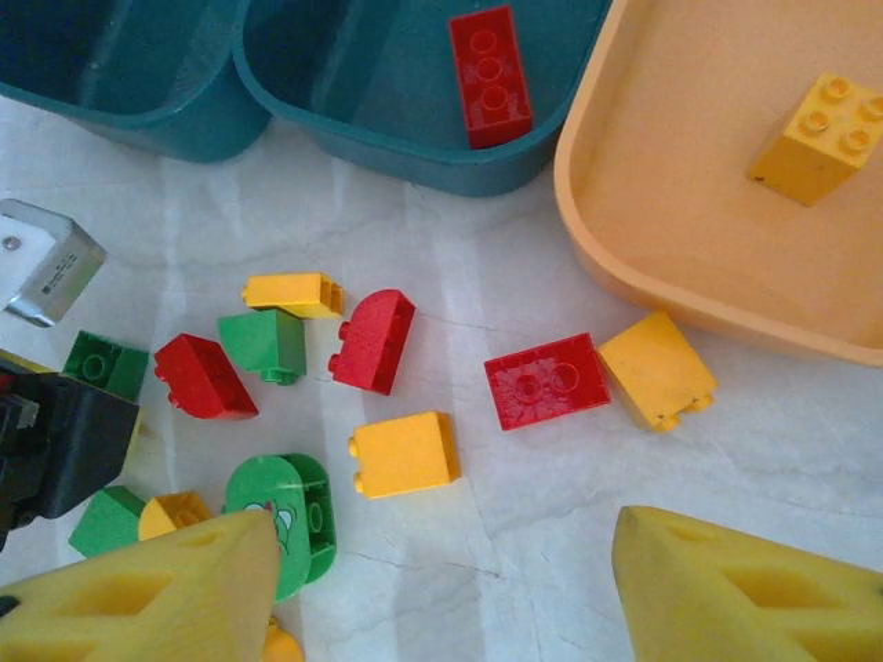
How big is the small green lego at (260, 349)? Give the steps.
Physical span ≈ 3.7 cm
Endpoints: (227, 354), (304, 343)
Span in pixels = √((304 - 227)² + (354 - 343)²) = 78 px
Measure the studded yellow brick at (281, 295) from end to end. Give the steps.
Physical span ≈ 5.0 cm
Endpoints: (243, 295), (344, 295)
Span in pixels = 344 - 243 = 101 px
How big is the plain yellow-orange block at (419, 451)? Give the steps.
Physical span ≈ 4.2 cm
Endpoints: (360, 462), (454, 445)
Span in pixels = √((454 - 360)² + (462 - 445)²) = 96 px
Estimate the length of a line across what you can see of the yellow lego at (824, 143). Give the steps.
Physical span ≈ 3.3 cm
Endpoints: (791, 117), (858, 170)
Span in pixels = √((858 - 791)² + (170 - 117)²) = 85 px
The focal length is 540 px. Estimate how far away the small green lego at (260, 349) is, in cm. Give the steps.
Depth = focal length · physical span / span in pixels = 540 · 3.7 / 78 = 25.6 cm
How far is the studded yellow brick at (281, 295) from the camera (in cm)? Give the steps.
Depth = focal length · physical span / span in pixels = 540 · 5.0 / 101 = 26.7 cm
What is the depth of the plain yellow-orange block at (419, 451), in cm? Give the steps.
Depth = focal length · physical span / span in pixels = 540 · 4.2 / 96 = 23.6 cm
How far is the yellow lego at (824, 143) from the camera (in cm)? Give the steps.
Depth = focal length · physical span / span in pixels = 540 · 3.3 / 85 = 21.0 cm
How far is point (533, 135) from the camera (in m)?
0.212
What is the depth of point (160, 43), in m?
0.341
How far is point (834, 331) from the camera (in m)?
0.237
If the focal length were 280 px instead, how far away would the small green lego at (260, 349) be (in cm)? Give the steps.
Depth = focal length · physical span / span in pixels = 280 · 3.7 / 78 = 13.3 cm
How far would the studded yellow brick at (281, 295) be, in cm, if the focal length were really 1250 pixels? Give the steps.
Depth = focal length · physical span / span in pixels = 1250 · 5.0 / 101 = 61.9 cm
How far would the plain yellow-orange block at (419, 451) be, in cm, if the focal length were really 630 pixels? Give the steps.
Depth = focal length · physical span / span in pixels = 630 · 4.2 / 96 = 27.6 cm
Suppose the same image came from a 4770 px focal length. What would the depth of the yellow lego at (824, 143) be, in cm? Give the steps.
Depth = focal length · physical span / span in pixels = 4770 · 3.3 / 85 = 185.2 cm
